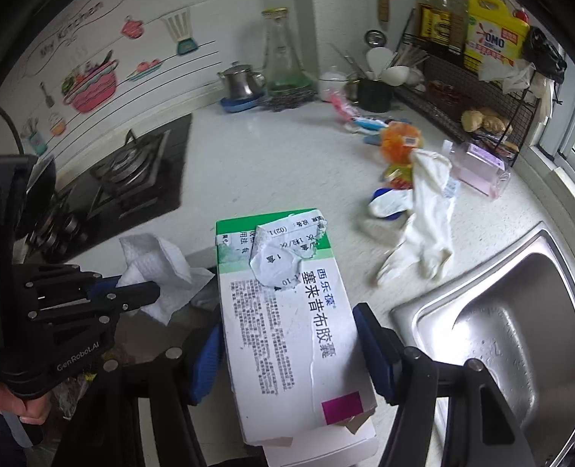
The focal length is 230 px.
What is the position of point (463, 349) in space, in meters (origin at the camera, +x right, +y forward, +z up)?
(0.186, 0.162, -0.120)

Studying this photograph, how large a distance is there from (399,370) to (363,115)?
51.4cm

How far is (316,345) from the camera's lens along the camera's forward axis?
3.57 inches

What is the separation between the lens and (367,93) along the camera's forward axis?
1.362ft

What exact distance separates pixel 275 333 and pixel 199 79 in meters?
0.692

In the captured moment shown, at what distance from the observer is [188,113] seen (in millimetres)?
559

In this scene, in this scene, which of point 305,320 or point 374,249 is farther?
point 374,249

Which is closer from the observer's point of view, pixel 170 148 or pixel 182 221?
pixel 182 221

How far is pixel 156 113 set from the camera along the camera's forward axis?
0.534 metres

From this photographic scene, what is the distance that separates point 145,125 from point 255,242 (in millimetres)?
683

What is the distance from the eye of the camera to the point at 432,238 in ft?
0.800

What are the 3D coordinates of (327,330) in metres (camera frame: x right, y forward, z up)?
(0.018, 0.096, -0.044)

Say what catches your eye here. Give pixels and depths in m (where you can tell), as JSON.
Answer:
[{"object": "limp cream glove", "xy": [427, 216], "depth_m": 0.253}, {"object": "flat cardboard medicine box", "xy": [287, 329], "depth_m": 0.095}, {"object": "steel sink", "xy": [511, 329]}]

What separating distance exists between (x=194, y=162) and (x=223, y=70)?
1.178 feet

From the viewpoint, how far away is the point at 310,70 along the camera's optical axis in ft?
1.621

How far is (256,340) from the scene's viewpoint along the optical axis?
92 millimetres

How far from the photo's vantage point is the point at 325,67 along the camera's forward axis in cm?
45.7

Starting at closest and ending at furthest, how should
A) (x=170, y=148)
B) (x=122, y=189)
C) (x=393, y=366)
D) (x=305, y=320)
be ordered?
(x=393, y=366)
(x=305, y=320)
(x=122, y=189)
(x=170, y=148)
